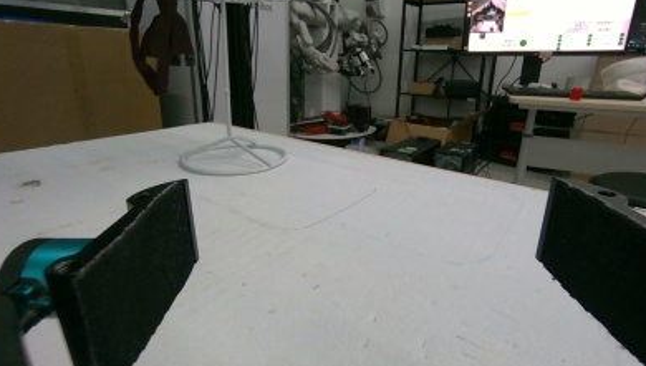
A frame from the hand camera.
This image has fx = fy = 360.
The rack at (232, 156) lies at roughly 50 cm from the camera.
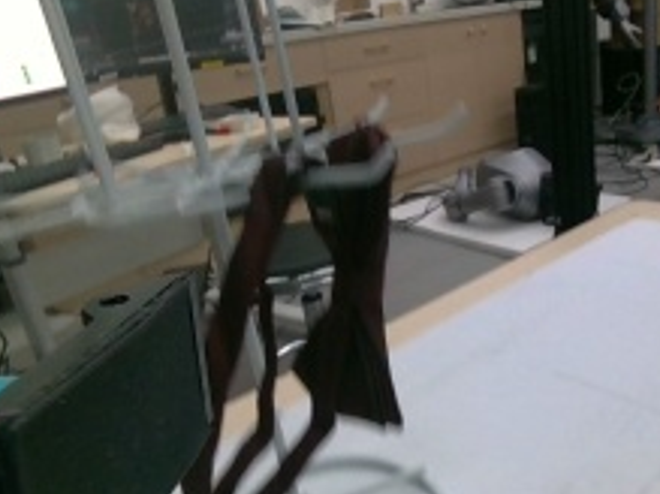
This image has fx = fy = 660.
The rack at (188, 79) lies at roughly 27 cm from the camera.
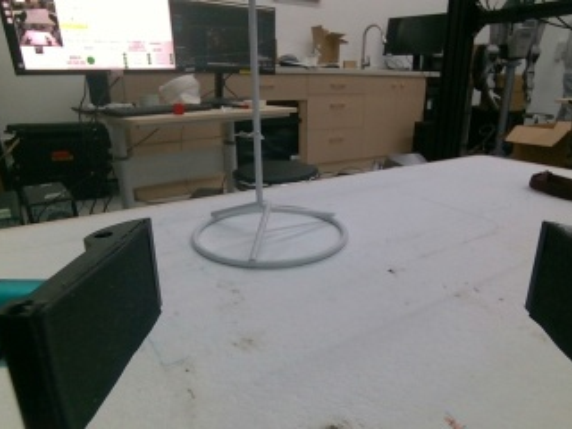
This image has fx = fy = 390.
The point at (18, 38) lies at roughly 137 cm from the camera.
